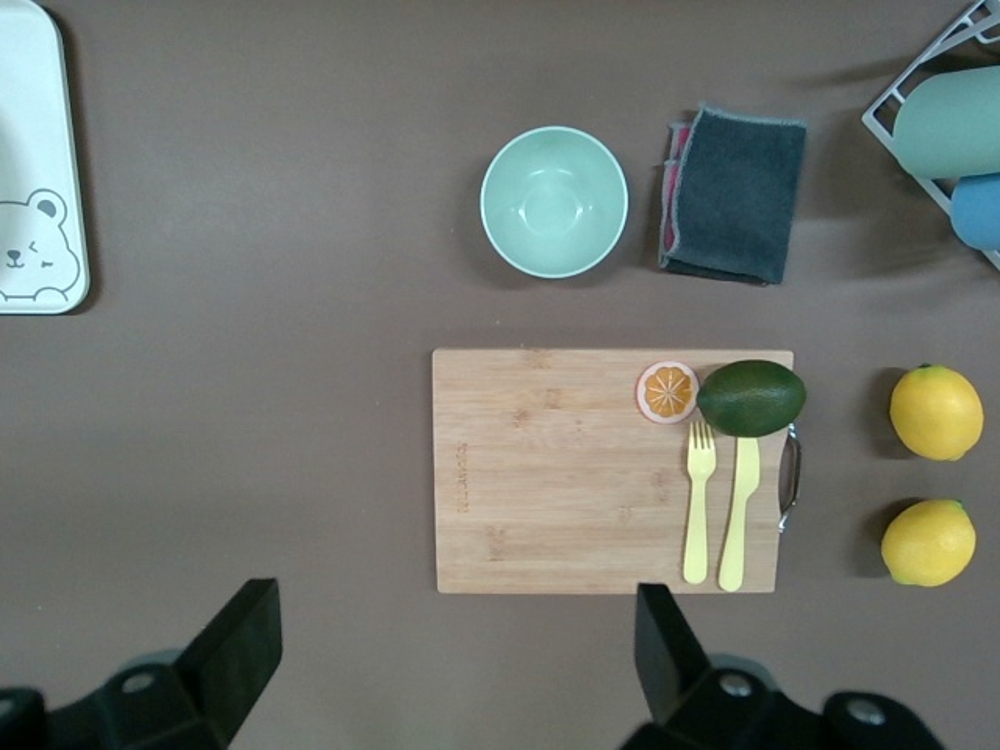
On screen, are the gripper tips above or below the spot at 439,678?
above

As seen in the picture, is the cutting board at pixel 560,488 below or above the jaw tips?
above

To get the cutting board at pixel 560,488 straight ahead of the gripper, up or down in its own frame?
down

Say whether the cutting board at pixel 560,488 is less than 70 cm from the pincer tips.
yep

